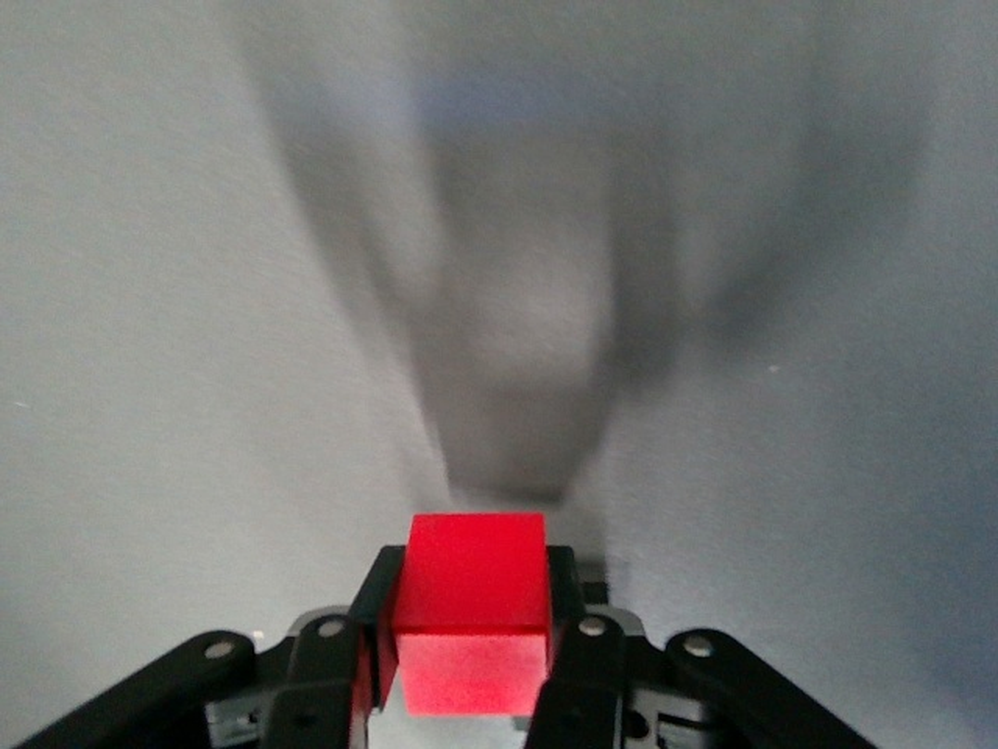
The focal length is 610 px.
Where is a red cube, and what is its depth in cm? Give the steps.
Position in the image: (473, 607)
Edges: (472, 515), (472, 713)
Apparent span = 713 − 515 = 198 px
Physical span ≈ 4.5 cm
Depth = focal length × physical span / apparent span = 610 × 4.5 / 198 = 13.9 cm
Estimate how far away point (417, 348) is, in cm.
15.8
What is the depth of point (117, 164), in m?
0.134
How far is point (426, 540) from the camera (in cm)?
14.9
